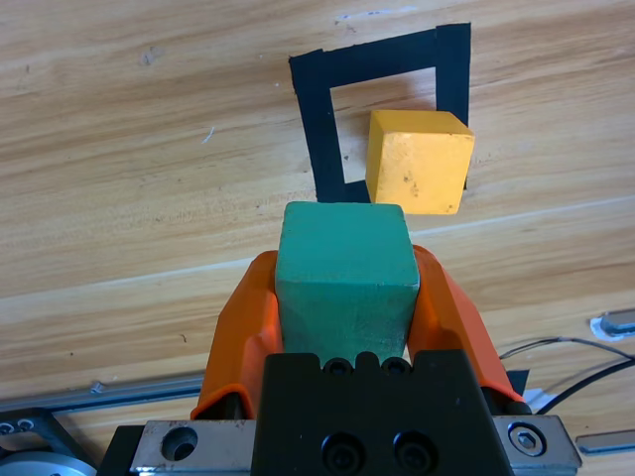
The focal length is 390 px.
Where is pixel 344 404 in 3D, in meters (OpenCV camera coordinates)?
(0.005, 0.029, 0.070)

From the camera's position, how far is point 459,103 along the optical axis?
237 millimetres

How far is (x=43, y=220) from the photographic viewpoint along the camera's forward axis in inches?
10.76

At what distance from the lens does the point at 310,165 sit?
256mm

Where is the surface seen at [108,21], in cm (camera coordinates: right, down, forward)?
(-11.3, -12.0, 21.0)

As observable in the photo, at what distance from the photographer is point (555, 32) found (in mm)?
217

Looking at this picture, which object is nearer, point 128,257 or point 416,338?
point 416,338

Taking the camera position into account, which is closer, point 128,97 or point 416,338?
point 416,338

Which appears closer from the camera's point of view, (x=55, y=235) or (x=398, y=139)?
(x=398, y=139)

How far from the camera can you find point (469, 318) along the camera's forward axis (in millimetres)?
100

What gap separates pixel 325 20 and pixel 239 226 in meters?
0.143

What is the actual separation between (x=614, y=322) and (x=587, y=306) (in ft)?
0.081

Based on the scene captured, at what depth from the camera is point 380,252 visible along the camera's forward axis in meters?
0.117

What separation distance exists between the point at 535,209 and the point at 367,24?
17.3 centimetres

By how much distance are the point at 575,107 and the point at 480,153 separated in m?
0.061

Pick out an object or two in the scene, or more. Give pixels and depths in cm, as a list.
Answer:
- green cube (344, 279): 11.0 cm
- yellow cube (417, 162): 17.2 cm
- rectangle (316, 119): 24.0 cm

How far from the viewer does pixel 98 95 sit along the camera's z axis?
0.230 metres

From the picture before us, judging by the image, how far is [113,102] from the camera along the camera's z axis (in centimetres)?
23.2
